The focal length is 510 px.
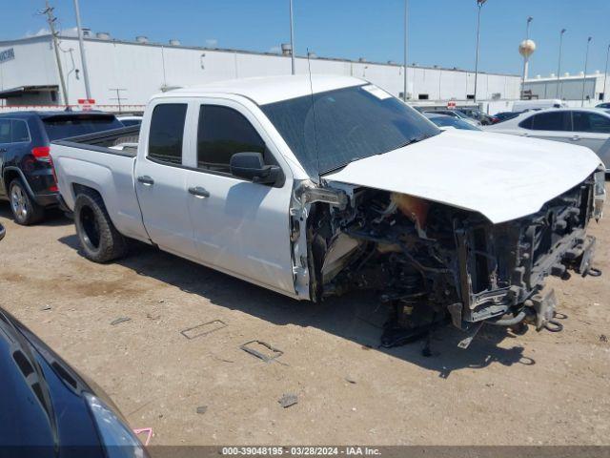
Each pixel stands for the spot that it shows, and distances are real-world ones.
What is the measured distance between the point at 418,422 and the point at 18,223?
25.9 feet

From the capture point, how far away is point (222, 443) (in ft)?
9.78

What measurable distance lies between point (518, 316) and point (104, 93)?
1631 inches

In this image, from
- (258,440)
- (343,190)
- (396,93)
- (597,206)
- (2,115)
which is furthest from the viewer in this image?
(396,93)

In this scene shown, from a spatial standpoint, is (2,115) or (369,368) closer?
(369,368)

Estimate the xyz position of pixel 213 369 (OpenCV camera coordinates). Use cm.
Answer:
(-66, 102, 373)

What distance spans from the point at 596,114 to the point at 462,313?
31.7ft

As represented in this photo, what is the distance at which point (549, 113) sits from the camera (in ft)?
37.1

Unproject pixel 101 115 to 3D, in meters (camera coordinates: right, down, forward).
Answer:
(-3.45, -1.92, 8.71)

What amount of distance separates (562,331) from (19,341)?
3720 millimetres

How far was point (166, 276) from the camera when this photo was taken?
5.71m

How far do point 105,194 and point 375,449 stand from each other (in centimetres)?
417

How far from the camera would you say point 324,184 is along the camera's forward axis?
12.3 ft

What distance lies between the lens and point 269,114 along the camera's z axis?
13.6 feet

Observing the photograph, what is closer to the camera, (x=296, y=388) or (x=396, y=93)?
(x=296, y=388)

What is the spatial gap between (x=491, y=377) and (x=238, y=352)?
72.2 inches

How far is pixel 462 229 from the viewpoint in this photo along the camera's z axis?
3150 millimetres

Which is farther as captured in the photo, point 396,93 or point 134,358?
point 396,93

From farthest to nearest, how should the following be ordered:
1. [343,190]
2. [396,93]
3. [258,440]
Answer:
[396,93] > [343,190] > [258,440]

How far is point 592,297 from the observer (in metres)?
4.60

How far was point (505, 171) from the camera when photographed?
353 cm

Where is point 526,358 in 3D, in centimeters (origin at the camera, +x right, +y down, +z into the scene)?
(158, 92, 366)

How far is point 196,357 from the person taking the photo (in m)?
3.91
